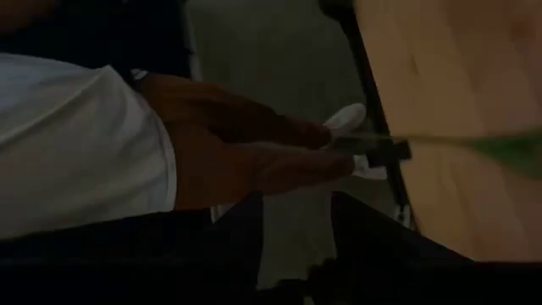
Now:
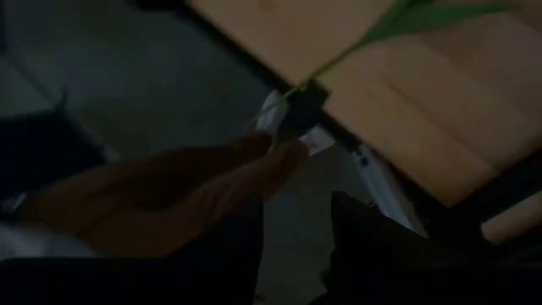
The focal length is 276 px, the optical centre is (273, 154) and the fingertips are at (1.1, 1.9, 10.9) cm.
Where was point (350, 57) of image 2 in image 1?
[446, 146]
